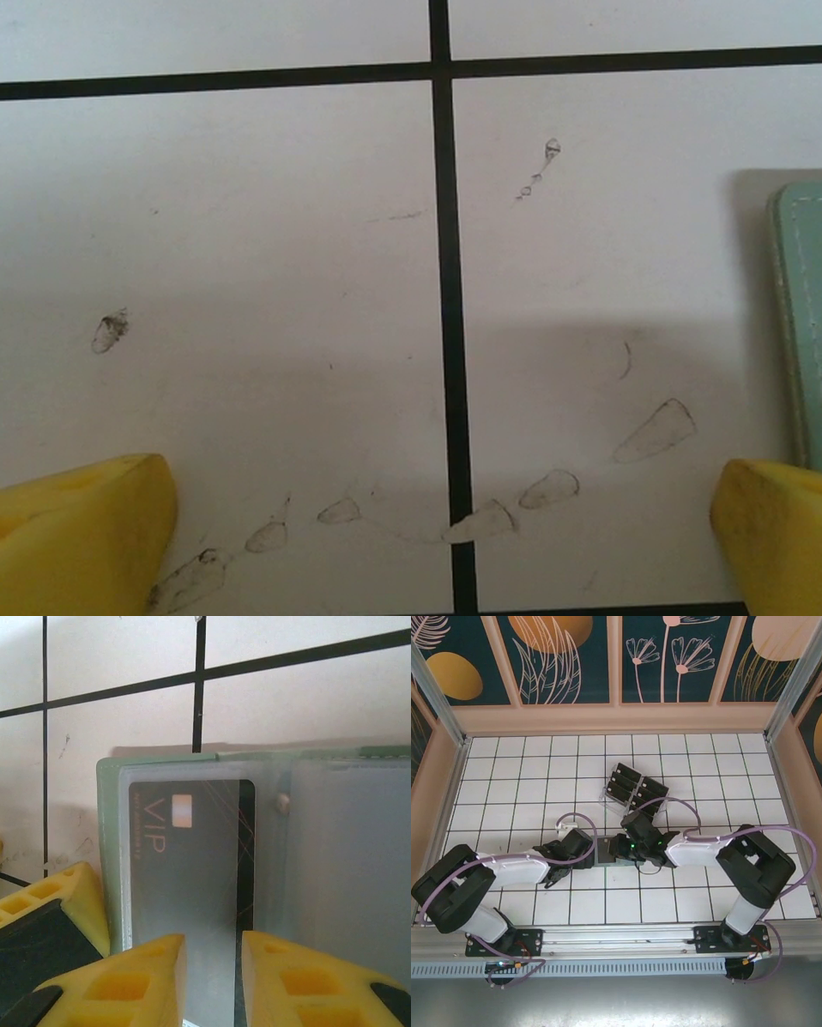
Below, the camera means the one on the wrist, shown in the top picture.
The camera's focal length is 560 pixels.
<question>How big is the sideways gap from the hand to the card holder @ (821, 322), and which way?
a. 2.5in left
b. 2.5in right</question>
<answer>b.</answer>
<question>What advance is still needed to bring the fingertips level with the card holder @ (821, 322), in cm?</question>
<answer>1.2cm</answer>
